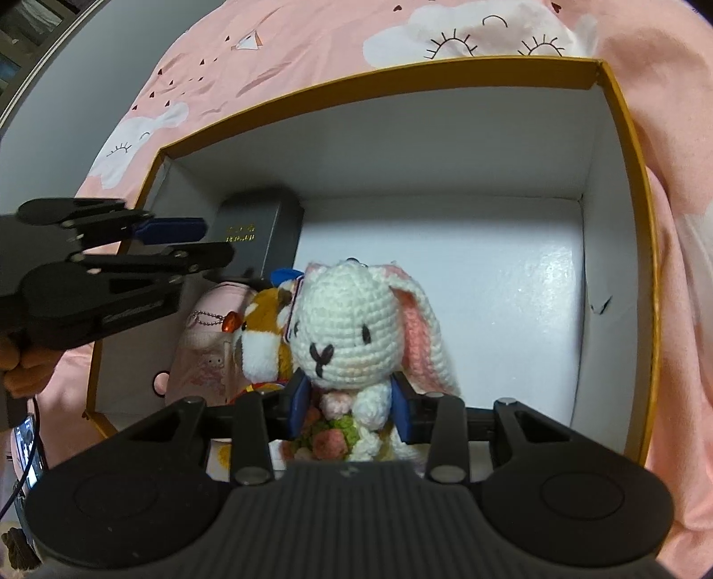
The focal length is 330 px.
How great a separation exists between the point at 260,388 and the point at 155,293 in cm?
7.6

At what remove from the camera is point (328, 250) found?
0.25 m

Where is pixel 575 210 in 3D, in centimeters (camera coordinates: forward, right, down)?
(17.5, 14.6, -5.8)

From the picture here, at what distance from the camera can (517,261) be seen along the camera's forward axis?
0.616ft

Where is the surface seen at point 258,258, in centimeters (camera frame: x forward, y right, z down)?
(24.2, -6.9, -3.1)

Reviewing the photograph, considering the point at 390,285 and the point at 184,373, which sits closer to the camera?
the point at 390,285

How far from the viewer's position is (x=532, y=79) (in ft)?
0.34

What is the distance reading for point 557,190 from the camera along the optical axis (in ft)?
0.57

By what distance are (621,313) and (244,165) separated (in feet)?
0.82

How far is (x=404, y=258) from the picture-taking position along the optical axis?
22.3cm

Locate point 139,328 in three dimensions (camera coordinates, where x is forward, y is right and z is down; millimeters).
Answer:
(223, -166, 22)

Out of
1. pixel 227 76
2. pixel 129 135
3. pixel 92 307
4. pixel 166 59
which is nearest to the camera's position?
pixel 92 307

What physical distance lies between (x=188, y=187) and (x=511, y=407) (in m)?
0.28

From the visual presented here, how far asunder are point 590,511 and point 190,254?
0.689 feet

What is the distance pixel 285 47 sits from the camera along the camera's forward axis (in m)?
0.34

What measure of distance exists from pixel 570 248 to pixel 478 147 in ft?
0.28

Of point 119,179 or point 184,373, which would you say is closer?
point 184,373

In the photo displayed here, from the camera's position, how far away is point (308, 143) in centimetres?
19.2

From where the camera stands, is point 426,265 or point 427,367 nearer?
point 427,367

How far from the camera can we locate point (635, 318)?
0.262 ft

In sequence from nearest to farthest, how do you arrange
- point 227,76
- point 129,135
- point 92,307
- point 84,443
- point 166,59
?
point 92,307 → point 84,443 → point 227,76 → point 129,135 → point 166,59

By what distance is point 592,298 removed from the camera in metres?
0.14

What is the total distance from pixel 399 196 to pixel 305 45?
0.915 feet
